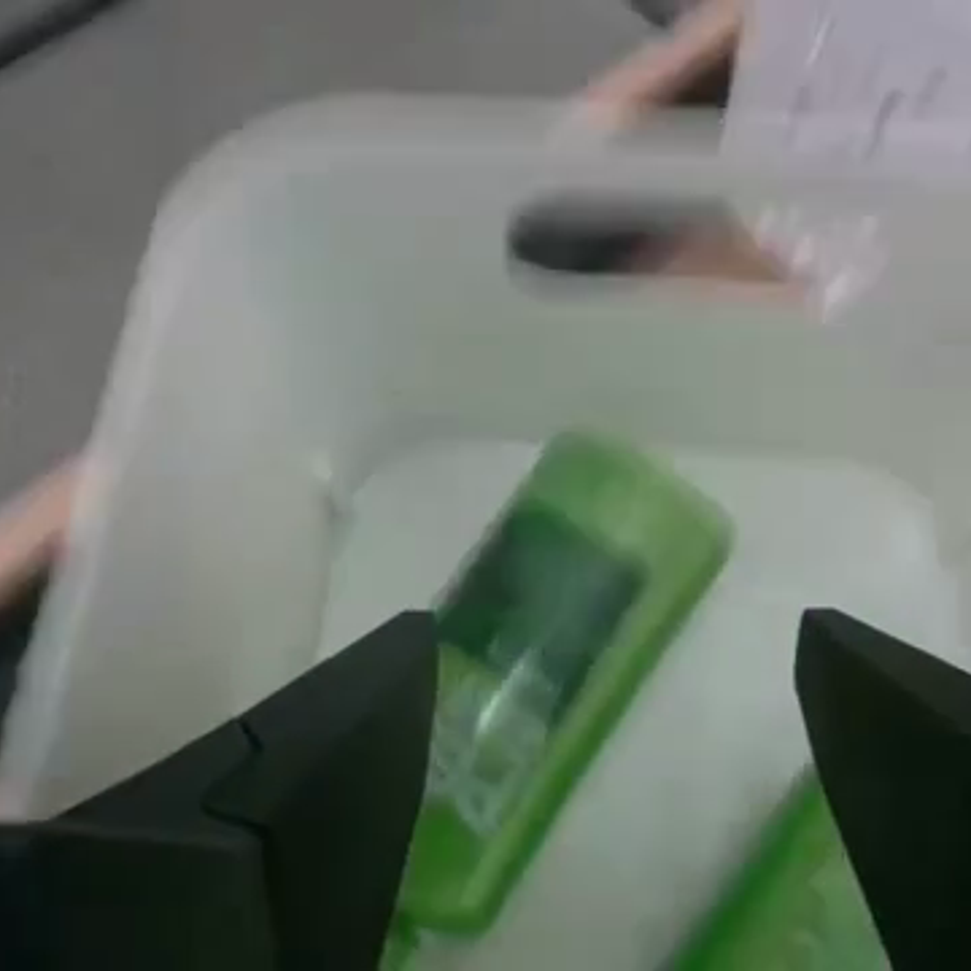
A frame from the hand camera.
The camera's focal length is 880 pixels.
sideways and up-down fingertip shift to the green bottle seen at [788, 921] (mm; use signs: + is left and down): (-26, +49)
